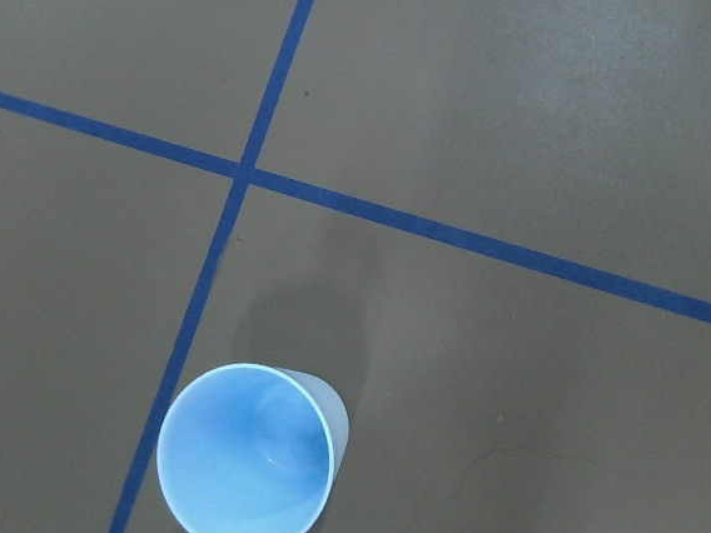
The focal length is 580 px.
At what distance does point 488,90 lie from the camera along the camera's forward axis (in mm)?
321

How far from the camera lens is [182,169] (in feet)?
1.15

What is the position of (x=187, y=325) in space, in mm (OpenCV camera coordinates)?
(-99, 35, 340)

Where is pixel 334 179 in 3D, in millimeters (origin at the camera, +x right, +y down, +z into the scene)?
(-12, -50, 333)

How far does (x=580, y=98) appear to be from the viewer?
31.2 centimetres

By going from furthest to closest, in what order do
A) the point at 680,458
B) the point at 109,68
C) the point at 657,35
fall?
the point at 109,68 > the point at 657,35 > the point at 680,458

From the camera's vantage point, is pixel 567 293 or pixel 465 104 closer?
pixel 567 293

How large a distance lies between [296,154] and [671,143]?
20.4 cm

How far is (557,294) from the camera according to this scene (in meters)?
0.30

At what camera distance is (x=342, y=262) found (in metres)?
0.33

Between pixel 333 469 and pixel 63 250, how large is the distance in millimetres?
234

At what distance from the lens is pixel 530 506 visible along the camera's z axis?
29.6cm

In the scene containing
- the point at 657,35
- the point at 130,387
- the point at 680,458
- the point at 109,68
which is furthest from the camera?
the point at 109,68

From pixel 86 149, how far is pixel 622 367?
1.110ft

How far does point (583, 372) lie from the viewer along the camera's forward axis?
29.7cm

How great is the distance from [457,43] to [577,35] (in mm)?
65

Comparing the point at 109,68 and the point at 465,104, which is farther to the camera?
the point at 109,68

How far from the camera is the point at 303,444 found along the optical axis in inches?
12.39

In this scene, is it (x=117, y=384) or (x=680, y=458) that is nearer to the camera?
(x=680, y=458)

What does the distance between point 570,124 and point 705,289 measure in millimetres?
109

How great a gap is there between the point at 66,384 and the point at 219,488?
5.44 inches

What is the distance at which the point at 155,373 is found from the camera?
1.119 feet

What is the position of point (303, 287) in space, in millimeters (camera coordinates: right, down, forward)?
(-30, 12, 330)
